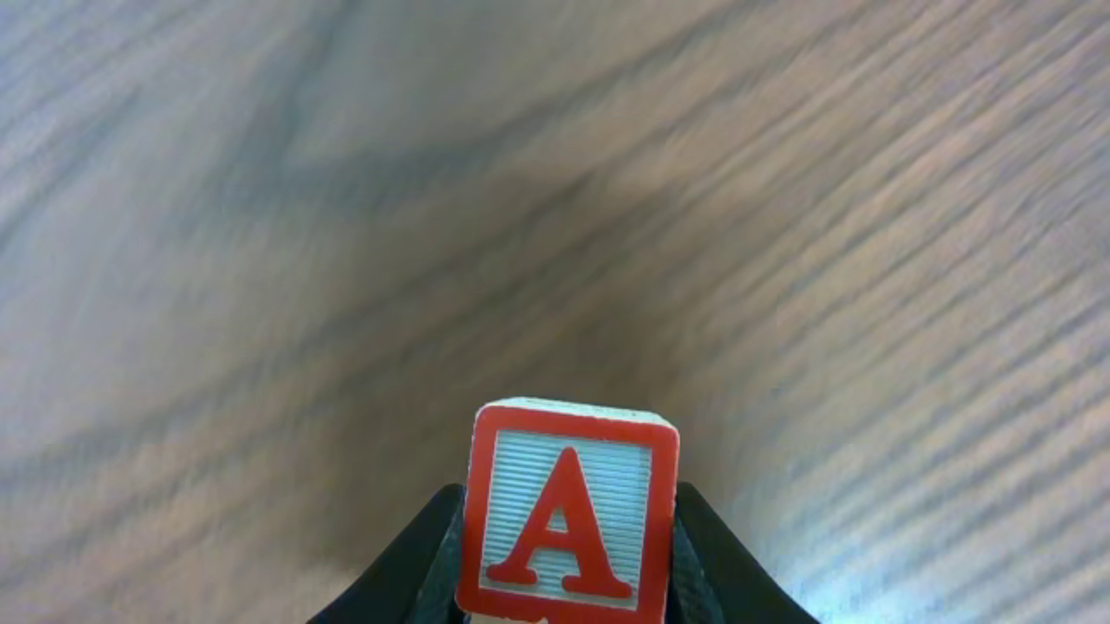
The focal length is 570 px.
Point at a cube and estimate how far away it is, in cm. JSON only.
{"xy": [568, 512], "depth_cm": 7.8}
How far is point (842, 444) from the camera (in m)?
0.106
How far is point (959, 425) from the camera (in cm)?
10.3
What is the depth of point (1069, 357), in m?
0.102
